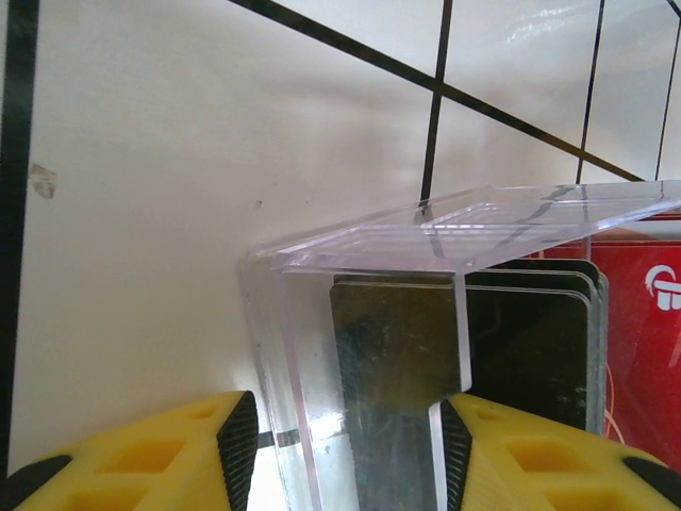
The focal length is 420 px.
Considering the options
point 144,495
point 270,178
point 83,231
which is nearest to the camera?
point 144,495

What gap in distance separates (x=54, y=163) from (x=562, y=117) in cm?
17.9

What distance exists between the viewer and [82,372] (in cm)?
7.8

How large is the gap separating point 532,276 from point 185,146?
0.073m

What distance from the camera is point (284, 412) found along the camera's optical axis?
106 millimetres

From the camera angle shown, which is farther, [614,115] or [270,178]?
[614,115]

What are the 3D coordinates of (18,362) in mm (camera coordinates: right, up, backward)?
(-55, -18, -72)

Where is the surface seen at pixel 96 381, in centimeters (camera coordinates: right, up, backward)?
(-4.6, -2.4, -7.9)

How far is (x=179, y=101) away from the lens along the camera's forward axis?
0.083 metres

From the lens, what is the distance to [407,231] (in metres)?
0.116

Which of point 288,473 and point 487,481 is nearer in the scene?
point 487,481

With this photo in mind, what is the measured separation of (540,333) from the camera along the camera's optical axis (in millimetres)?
79

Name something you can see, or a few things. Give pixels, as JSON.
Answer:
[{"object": "clear rack", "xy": [447, 229]}]

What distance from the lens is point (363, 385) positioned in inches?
3.93

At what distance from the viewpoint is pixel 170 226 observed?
0.085 meters

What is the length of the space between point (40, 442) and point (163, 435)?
0.082 ft

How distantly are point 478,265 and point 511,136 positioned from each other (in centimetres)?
9.0

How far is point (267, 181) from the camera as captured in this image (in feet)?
0.316
